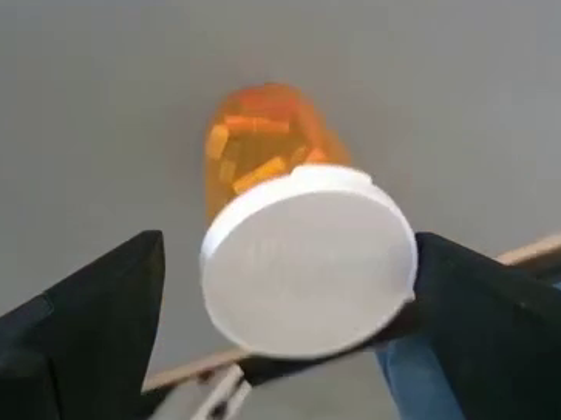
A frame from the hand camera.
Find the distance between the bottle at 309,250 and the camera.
4.0 in or so.
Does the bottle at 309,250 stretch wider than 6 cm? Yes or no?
no
